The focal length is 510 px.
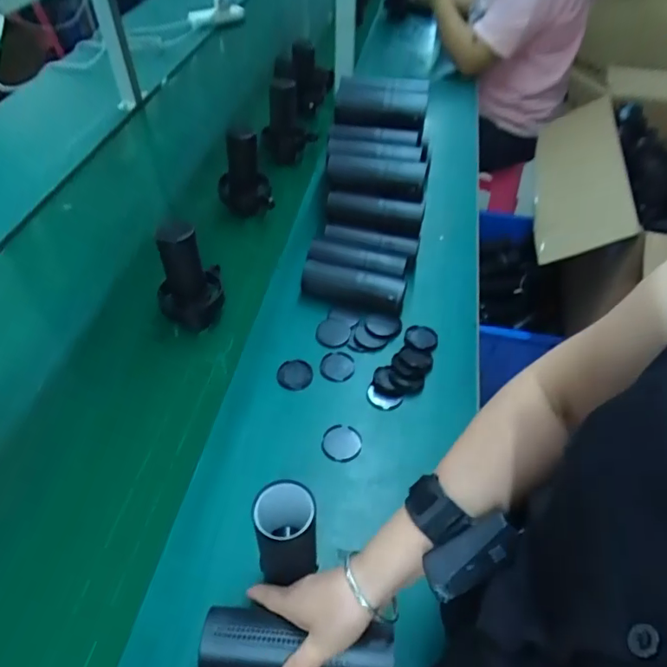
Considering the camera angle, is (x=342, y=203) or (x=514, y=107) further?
(x=514, y=107)

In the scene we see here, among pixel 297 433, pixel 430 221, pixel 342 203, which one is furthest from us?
pixel 430 221

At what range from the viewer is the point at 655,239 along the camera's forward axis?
100.9 centimetres

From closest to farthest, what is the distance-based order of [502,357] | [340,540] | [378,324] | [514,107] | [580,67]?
[340,540] → [378,324] → [502,357] → [514,107] → [580,67]

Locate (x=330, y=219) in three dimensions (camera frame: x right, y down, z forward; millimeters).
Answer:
(-5, -194, 863)

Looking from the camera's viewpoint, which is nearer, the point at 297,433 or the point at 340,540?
the point at 340,540

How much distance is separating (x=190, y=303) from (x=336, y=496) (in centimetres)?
37.0

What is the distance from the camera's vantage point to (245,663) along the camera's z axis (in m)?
0.419

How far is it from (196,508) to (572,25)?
2207mm

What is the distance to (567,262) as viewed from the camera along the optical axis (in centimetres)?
109.0

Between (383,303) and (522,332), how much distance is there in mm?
650

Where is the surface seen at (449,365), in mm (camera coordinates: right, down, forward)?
(309, 84, 1350)

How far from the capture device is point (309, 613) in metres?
0.409

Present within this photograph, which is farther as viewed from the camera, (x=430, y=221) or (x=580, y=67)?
(x=580, y=67)

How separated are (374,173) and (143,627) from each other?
72.4 cm

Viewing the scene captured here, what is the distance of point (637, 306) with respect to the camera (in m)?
0.333

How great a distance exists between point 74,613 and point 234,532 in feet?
1.433

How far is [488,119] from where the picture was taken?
5.835 ft

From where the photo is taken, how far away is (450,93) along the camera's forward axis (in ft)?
4.556

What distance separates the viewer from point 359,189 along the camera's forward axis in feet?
2.811

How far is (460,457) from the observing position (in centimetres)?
40.6

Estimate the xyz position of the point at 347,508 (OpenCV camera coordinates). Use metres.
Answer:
(0.017, 0.207, 0.596)

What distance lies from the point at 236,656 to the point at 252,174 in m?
0.788
